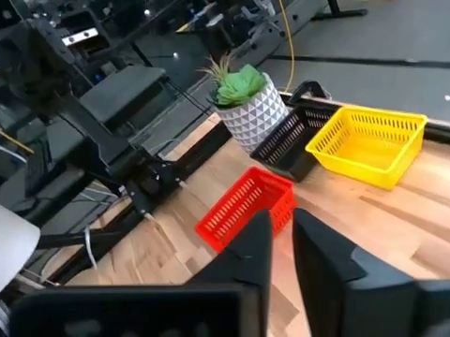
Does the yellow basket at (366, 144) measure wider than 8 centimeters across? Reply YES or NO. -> YES.
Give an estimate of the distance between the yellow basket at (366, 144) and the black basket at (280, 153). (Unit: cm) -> Roughly 17.0 centimeters.
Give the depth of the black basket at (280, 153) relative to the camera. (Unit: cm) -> Roughly 62.5 centimeters.
